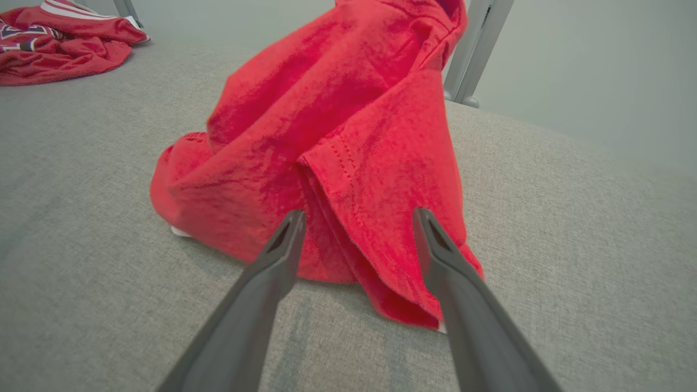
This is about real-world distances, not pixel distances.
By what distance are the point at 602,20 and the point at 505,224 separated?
1.651ft

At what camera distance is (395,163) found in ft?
0.419

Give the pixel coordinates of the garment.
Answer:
[337,109]

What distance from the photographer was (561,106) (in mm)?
538

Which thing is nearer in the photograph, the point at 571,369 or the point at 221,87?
the point at 571,369

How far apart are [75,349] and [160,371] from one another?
5.0 centimetres

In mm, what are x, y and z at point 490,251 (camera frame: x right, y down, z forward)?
(95, 39, 178)

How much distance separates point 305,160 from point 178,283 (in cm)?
11.1

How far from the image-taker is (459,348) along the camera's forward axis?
6.6 centimetres

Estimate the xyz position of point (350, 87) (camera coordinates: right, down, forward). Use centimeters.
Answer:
(0.1, -5.0, 12.7)

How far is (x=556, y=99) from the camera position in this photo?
0.533m

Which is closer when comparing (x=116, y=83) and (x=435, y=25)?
(x=435, y=25)

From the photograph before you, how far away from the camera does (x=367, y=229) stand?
122mm

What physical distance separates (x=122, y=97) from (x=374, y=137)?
292mm

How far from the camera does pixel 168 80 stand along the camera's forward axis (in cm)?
29.5

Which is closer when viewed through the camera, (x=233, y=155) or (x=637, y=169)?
(x=233, y=155)

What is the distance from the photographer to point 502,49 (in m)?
0.516

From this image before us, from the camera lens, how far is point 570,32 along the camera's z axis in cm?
45.6
